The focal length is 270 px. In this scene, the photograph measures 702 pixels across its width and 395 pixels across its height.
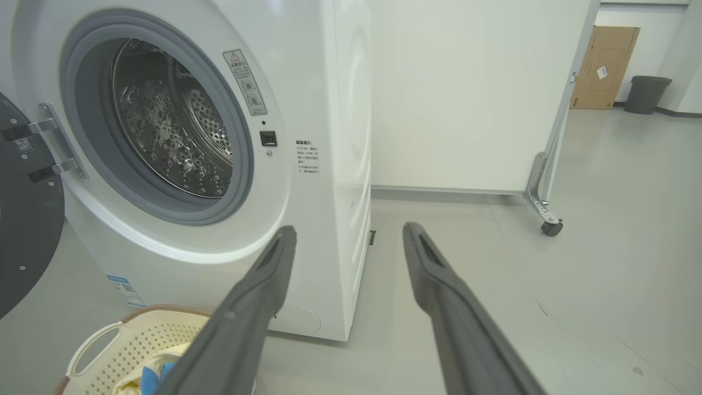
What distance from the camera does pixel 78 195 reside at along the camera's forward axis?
1.591 feet

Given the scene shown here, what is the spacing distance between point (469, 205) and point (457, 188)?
0.278ft

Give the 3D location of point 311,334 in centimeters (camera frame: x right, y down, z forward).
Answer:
(-8.0, 28.7, 56.4)

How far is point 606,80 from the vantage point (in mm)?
2152

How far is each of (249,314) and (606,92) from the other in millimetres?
3177

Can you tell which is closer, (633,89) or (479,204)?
(479,204)

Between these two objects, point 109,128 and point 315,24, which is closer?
point 315,24

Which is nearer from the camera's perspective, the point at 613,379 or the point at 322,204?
the point at 322,204

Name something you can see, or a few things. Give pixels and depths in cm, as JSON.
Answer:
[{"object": "cardboard box", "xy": [604, 66], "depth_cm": 210.5}, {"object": "grey bin", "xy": [649, 93], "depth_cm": 215.9}]

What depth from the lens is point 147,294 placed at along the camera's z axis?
607mm

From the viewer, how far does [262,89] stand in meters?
0.337

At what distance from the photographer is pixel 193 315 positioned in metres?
0.515

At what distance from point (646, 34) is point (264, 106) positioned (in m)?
3.464

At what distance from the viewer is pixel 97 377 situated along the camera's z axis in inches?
17.41

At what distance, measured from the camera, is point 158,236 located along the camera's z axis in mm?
521

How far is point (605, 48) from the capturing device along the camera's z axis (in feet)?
6.707

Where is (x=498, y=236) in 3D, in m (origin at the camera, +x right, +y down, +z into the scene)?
(0.483, 0.131, 0.883)

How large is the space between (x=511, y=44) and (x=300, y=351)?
3.232ft
